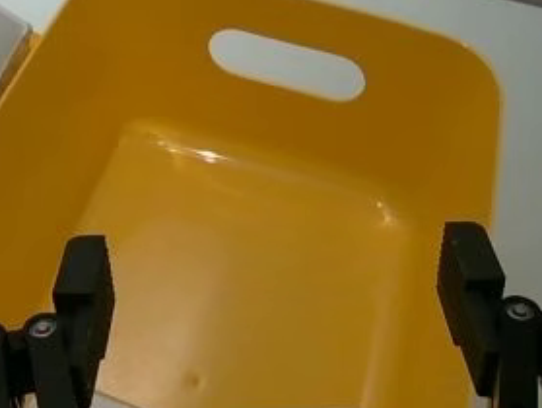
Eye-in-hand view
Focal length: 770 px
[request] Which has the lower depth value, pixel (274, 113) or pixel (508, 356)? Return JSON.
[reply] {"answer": "pixel (508, 356)"}
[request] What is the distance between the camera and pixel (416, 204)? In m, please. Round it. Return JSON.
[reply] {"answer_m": 0.41}
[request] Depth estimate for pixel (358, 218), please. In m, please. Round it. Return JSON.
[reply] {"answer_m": 0.42}
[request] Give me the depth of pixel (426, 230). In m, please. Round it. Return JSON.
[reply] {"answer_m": 0.40}
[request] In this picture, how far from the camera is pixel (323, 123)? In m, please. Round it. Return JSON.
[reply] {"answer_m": 0.40}
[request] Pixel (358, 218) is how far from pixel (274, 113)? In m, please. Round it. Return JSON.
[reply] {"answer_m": 0.07}
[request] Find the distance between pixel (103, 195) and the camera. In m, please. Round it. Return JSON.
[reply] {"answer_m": 0.41}
